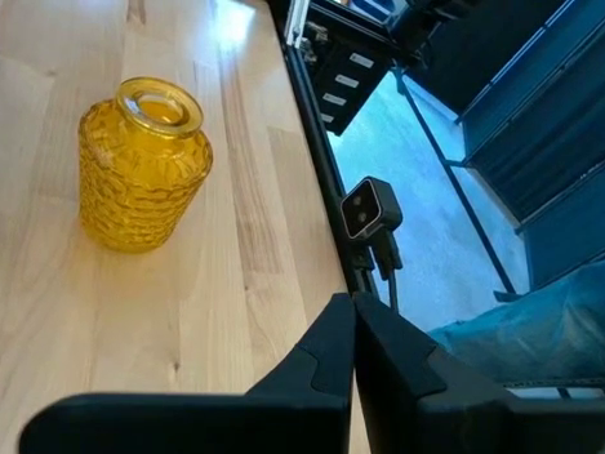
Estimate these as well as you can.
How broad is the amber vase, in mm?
71 mm.
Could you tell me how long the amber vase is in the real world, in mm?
105 mm.
